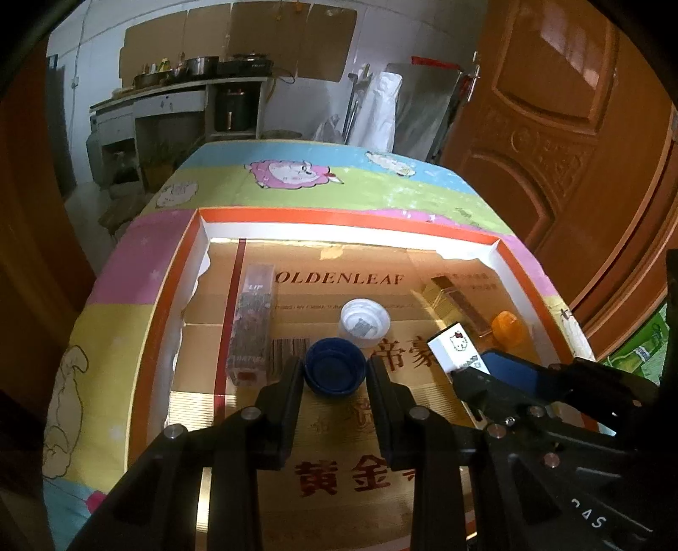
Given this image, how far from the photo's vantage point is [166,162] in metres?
1.243

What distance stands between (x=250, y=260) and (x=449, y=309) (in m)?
0.152

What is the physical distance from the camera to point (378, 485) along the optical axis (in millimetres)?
106

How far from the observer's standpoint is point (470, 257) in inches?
9.74

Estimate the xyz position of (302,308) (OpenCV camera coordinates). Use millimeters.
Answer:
(-22, 8, 169)

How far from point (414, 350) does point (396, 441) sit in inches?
3.80

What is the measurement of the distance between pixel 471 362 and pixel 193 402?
0.492ft

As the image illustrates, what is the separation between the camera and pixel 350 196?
0.296m

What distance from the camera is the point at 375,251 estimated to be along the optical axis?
0.225 metres

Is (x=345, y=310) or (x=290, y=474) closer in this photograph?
(x=290, y=474)

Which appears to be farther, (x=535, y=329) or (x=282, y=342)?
(x=535, y=329)

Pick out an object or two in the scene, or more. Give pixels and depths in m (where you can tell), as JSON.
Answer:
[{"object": "clear lip box", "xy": [251, 326]}, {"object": "carved wooden door", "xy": [564, 127]}, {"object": "blue cap", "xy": [335, 372], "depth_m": 0.124}, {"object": "white cap", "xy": [363, 323], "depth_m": 0.152}, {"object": "cartoon-sheep tablecloth", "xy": [297, 187], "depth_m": 0.290}]

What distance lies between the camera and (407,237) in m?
0.226

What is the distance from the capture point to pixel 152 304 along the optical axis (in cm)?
14.9

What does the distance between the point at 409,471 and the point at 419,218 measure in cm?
25.8

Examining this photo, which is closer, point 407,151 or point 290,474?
point 290,474

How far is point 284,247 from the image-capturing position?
0.207 metres

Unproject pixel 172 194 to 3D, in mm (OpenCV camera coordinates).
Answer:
(-192, -120, 245)
